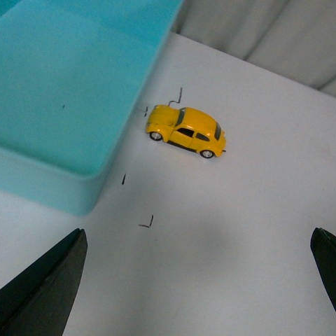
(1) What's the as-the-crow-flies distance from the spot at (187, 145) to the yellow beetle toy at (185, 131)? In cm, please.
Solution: 2.3 cm.
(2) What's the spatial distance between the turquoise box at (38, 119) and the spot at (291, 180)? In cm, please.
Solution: 34.0 cm.
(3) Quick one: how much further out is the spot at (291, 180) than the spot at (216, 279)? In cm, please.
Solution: 11.4 cm.
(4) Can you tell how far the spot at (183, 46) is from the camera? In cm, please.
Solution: 48.2 cm.
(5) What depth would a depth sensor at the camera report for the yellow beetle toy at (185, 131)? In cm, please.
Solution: 34.1 cm.
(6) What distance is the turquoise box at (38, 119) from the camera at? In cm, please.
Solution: 31.8 cm.
